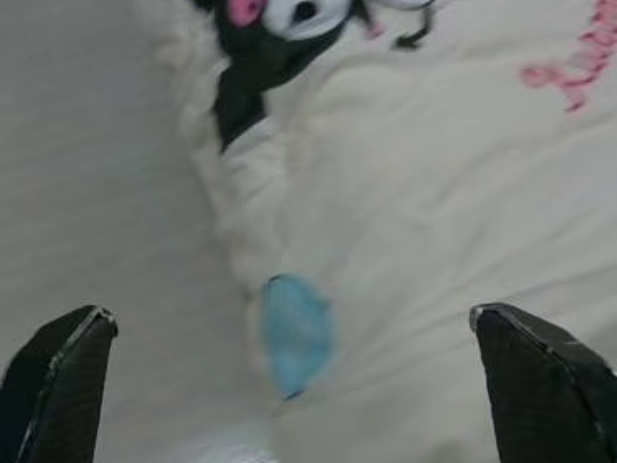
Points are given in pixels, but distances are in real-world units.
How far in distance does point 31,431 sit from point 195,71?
1.706 ft

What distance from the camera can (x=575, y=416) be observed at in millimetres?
84

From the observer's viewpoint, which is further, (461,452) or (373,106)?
(373,106)

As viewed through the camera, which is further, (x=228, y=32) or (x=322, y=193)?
(x=228, y=32)

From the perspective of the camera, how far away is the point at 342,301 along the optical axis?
1.371ft

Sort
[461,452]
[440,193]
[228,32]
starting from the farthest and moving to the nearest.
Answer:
[228,32], [440,193], [461,452]

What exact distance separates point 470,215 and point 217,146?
22.0 centimetres

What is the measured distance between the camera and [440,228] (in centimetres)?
41.7

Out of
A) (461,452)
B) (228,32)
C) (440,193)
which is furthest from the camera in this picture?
(228,32)

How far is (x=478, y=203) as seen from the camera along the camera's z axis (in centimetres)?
42.2

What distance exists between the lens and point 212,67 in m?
0.547

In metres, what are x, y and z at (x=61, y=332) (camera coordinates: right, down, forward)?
(-0.034, 0.014, 0.094)

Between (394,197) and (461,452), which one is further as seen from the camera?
(394,197)

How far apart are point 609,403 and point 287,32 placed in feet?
1.510

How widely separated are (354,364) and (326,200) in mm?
109

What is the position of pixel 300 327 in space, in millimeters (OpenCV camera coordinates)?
(-5, 62, 445)

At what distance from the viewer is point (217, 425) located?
0.847 metres

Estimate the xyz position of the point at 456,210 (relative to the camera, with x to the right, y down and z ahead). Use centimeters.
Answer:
(8.7, -1.2, 42.1)

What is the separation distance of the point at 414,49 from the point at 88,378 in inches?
16.94

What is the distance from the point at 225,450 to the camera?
833 mm

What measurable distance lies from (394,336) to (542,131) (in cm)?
16.2

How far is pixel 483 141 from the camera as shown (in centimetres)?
44.4

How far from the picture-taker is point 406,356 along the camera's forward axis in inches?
15.22
